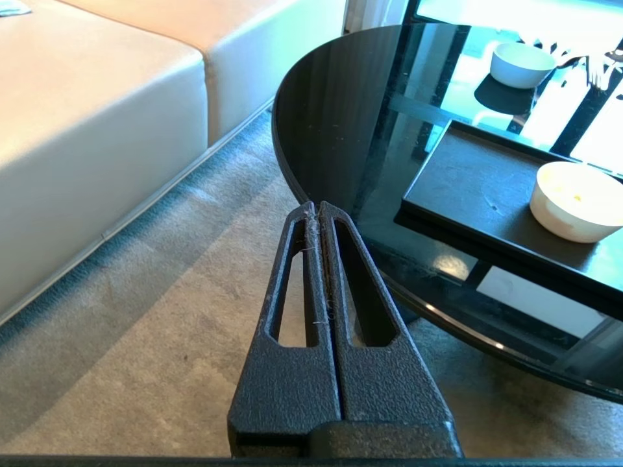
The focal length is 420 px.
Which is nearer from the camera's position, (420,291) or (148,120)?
(420,291)

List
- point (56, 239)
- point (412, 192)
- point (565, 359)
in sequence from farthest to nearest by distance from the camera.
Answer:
point (56, 239), point (412, 192), point (565, 359)

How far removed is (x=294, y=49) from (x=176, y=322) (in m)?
0.92

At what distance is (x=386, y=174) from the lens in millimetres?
620

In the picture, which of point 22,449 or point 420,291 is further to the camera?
point 22,449

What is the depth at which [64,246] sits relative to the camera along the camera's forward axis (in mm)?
764

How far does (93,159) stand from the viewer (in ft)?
2.42

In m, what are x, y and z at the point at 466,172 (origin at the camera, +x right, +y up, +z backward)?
(0.224, 0.088, -0.633)

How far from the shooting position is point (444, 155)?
2.143ft

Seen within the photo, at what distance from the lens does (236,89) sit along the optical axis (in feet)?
3.65

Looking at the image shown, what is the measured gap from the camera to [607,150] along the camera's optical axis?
741 mm

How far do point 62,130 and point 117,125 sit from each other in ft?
0.39

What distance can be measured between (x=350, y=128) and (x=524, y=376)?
25.02 inches

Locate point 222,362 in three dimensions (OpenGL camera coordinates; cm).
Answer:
(-18.1, -26.4, -84.9)

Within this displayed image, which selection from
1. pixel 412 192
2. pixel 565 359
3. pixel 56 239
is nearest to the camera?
pixel 565 359

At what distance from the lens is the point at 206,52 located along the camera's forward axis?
3.104ft

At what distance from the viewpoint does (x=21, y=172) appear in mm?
611

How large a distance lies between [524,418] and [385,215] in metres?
0.57

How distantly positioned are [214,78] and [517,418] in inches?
38.28

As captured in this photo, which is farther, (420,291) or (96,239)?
(96,239)

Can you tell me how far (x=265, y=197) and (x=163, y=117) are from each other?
40.9 cm

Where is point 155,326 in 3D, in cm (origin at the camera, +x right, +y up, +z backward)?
(-33.5, -20.1, -88.9)

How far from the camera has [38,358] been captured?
806mm
